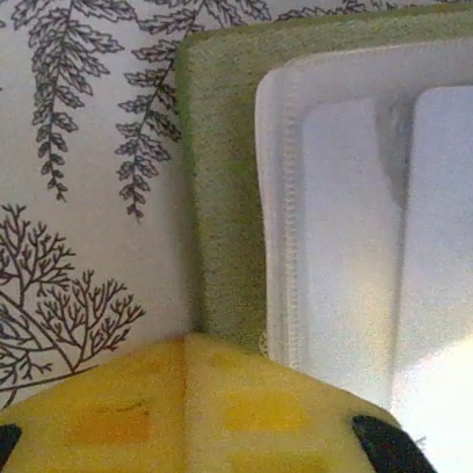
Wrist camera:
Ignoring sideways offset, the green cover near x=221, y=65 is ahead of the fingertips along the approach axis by 0.008 metres.
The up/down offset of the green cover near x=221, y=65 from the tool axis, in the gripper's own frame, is 0.051 metres up.
